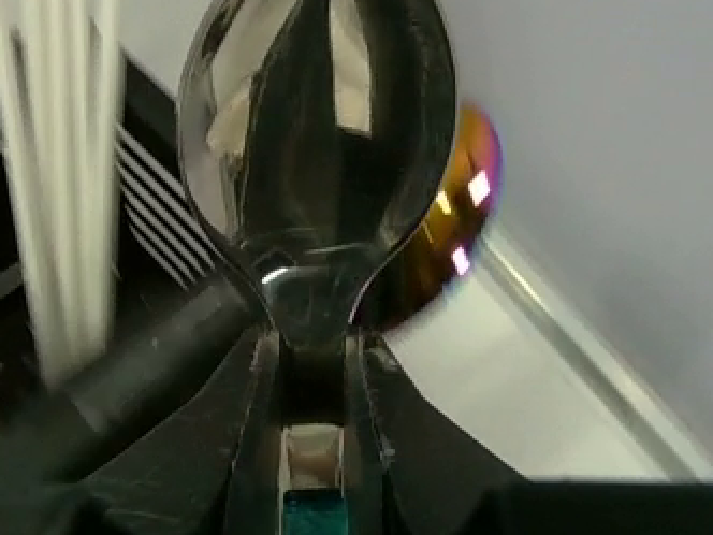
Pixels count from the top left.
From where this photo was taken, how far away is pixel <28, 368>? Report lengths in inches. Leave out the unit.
11.4

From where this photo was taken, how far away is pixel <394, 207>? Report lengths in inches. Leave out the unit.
5.0

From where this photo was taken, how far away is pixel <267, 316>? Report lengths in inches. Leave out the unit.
5.4

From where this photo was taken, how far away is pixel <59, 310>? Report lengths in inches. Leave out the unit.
9.3

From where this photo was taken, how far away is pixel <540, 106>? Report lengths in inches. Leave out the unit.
14.1

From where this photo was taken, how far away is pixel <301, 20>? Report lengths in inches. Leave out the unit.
4.6

